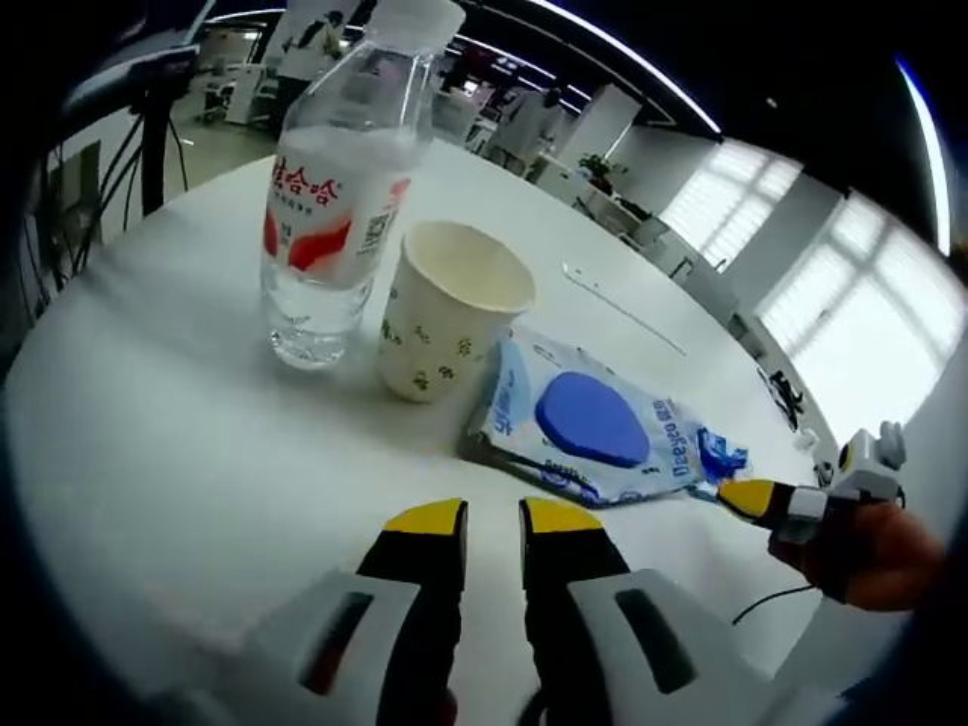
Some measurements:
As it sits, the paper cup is 8.2 centimeters tall.
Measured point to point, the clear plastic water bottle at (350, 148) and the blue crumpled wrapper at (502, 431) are 15.1 centimeters apart.
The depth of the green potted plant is 306.9 centimeters.
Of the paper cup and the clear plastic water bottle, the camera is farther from the paper cup.
